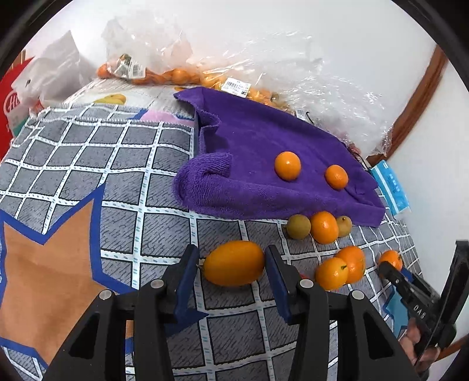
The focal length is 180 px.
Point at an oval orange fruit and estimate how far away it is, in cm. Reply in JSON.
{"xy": [234, 263], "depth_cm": 10.6}
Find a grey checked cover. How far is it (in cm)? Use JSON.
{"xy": [132, 164], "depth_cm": 14.8}
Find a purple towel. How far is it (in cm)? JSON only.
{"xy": [258, 141], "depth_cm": 24.9}
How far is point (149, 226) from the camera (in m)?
0.122
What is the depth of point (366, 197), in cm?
27.6
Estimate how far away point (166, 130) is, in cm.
19.1
